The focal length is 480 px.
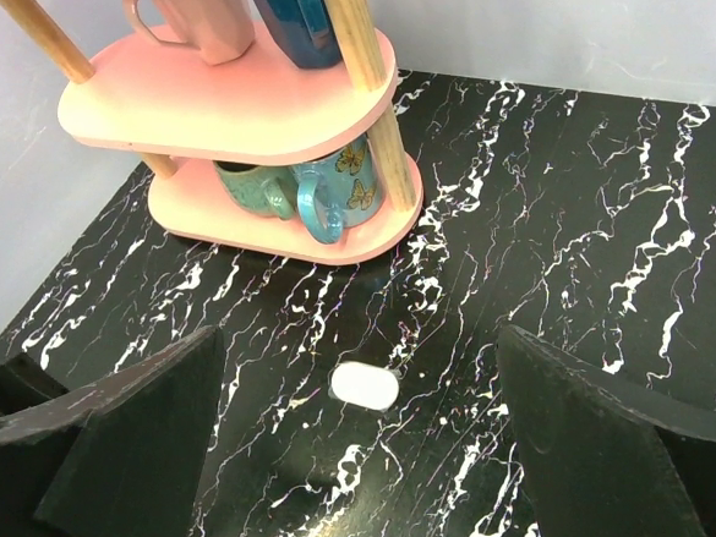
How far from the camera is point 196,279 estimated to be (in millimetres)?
610

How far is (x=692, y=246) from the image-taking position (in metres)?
0.46

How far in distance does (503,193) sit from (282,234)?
0.859 ft

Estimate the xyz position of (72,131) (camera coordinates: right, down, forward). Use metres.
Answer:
(-0.299, -0.144, 0.503)

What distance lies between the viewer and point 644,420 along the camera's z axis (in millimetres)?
75

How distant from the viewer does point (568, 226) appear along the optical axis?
506mm

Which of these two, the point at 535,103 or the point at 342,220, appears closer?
the point at 342,220

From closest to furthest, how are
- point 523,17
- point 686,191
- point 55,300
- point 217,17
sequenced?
point 217,17 < point 686,191 < point 523,17 < point 55,300

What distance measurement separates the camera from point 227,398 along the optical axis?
0.51 m

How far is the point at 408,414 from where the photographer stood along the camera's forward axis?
453 millimetres

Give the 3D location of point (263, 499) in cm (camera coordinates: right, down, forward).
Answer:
(-8.9, 21.9, 44.9)

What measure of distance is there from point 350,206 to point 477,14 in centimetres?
29.4

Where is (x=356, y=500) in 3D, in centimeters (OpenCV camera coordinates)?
(-0.1, 20.9, 42.6)

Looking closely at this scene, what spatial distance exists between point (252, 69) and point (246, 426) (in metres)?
0.36

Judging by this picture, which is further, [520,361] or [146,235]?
[146,235]

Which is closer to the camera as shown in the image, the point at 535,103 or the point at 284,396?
the point at 284,396

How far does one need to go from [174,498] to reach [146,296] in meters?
0.56

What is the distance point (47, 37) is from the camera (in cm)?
50.0

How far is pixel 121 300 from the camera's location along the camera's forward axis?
62.7 centimetres

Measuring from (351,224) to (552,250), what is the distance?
215 mm

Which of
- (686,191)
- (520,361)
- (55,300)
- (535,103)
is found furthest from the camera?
(55,300)

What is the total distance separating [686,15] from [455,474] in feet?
1.63

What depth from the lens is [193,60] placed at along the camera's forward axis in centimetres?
50.5
